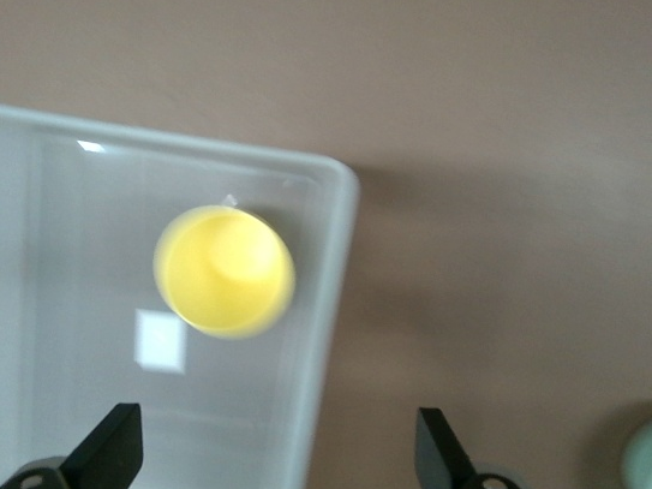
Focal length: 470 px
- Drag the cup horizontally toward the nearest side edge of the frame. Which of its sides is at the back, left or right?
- Right.
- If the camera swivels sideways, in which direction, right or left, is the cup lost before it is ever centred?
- Right.
